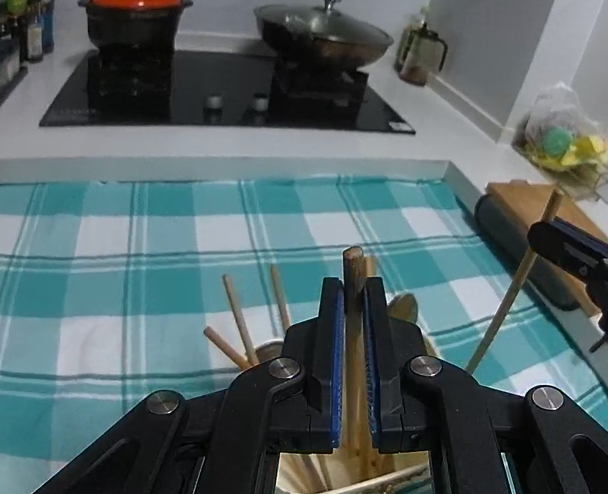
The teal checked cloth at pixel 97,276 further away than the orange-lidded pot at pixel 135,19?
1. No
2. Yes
1
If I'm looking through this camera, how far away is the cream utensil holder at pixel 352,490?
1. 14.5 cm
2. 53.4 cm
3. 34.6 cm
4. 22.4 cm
4
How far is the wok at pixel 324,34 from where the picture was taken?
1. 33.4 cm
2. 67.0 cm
2
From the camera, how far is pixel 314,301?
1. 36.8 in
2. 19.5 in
2
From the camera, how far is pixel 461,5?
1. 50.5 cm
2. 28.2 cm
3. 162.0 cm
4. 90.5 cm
4
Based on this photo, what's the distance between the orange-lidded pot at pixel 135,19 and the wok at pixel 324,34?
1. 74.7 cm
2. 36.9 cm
2
